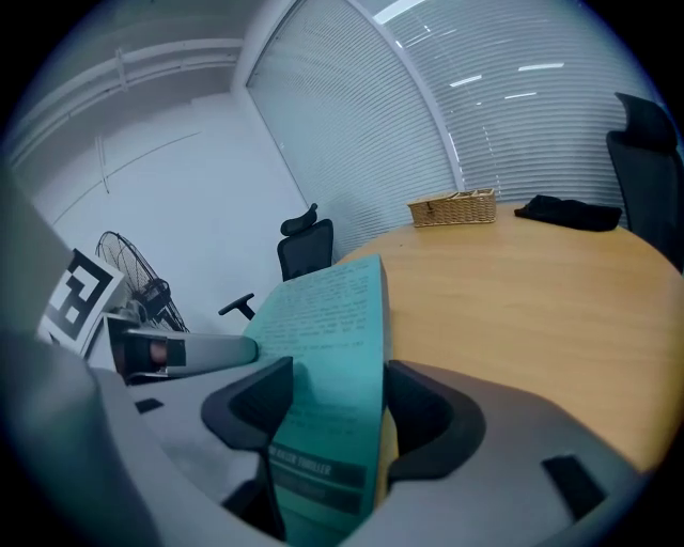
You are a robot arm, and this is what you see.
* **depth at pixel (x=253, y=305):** 118 centimetres
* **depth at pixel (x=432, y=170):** 59 centimetres
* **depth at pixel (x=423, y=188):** 66 centimetres
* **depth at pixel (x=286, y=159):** 105 centimetres
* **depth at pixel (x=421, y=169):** 61 centimetres
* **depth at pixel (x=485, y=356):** 14 centimetres
